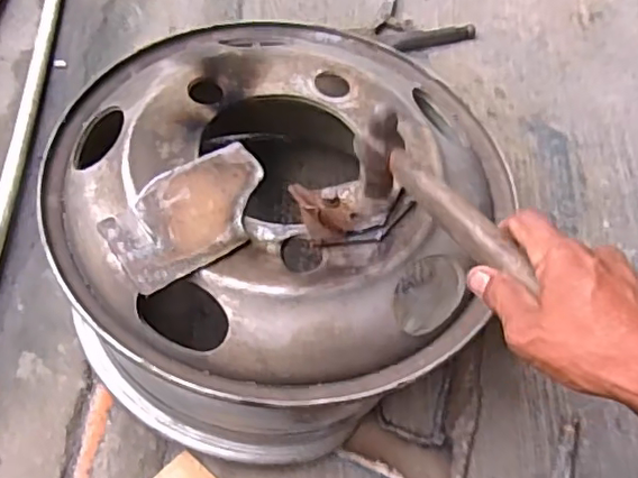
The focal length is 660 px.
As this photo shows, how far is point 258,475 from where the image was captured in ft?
2.12

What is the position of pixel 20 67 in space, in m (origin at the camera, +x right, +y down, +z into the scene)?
(-0.422, -0.242, 0.916)

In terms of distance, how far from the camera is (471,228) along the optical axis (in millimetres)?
455

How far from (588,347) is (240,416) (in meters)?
0.33

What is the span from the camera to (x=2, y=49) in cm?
93.0

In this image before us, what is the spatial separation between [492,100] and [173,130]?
21.31 inches

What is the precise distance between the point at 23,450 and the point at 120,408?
102mm

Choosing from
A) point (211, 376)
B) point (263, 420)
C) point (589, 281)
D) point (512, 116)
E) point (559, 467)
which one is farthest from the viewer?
point (512, 116)

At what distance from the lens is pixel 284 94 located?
2.087ft

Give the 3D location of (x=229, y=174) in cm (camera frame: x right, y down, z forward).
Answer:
(-7.7, -5.4, 56.4)

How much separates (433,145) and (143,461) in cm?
41.5

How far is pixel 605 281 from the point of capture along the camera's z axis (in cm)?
38.4

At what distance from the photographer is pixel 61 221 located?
0.57 meters

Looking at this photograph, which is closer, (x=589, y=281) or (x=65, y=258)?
(x=589, y=281)

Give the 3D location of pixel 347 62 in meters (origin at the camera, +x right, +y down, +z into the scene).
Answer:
(0.026, -0.171, 0.671)

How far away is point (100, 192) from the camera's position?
563mm

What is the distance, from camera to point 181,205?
21.29 inches

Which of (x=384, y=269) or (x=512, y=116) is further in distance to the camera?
(x=512, y=116)

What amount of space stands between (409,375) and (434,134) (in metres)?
0.24

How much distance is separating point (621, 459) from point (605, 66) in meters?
0.60

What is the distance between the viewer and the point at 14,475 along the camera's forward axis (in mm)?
595

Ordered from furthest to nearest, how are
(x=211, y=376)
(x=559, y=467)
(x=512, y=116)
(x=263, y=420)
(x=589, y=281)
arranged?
(x=512, y=116)
(x=559, y=467)
(x=263, y=420)
(x=211, y=376)
(x=589, y=281)

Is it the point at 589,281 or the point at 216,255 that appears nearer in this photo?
the point at 589,281
